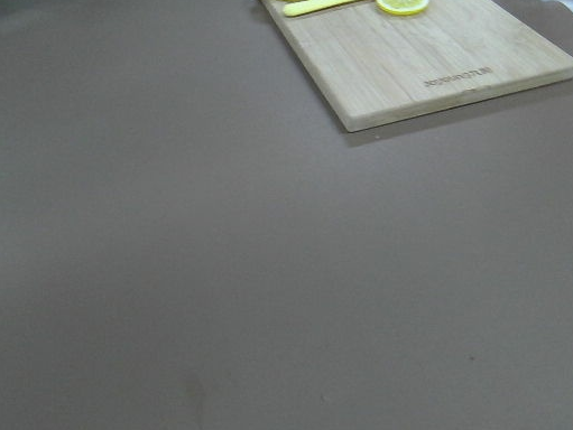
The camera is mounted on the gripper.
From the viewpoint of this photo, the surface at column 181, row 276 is 375mm away.
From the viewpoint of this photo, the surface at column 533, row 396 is 303mm away.
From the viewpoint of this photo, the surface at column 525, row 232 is 391mm away.
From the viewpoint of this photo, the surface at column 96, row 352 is 334mm away.
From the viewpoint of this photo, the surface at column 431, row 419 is 296mm away.
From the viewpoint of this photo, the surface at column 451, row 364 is 319mm away.
